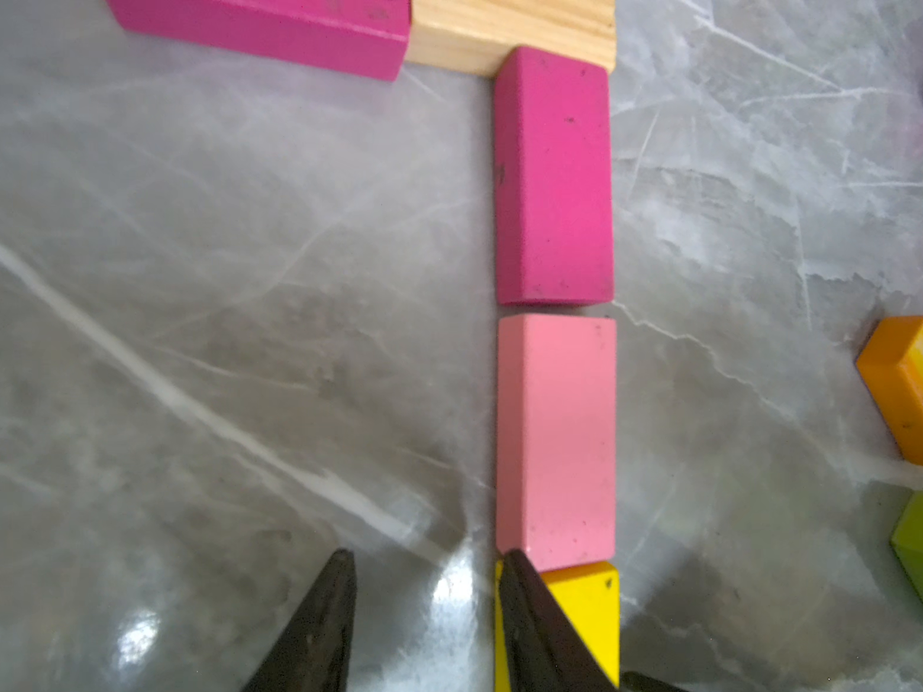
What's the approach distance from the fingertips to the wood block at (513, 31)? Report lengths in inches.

2.4

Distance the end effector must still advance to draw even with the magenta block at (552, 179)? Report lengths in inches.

1.9

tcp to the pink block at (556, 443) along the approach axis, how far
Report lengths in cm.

1.8

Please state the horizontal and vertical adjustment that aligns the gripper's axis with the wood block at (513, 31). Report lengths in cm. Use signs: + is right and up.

[2.2, 11.0]

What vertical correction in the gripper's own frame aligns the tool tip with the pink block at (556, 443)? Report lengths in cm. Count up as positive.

2.2

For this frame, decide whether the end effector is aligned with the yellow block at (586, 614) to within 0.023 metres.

No.

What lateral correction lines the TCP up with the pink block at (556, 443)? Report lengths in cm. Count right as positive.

3.3

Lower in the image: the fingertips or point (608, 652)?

Point (608, 652).

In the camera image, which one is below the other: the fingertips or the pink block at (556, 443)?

The fingertips.

